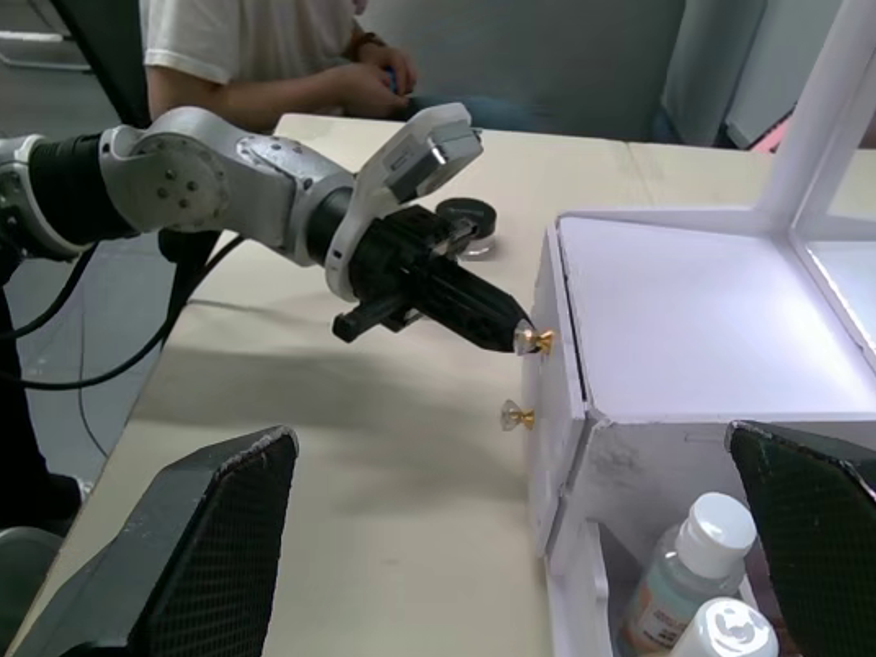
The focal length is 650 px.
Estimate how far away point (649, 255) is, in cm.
31.6
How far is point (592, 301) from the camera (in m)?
0.288
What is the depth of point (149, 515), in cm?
6.8
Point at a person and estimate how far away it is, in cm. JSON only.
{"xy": [286, 49], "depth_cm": 96.8}
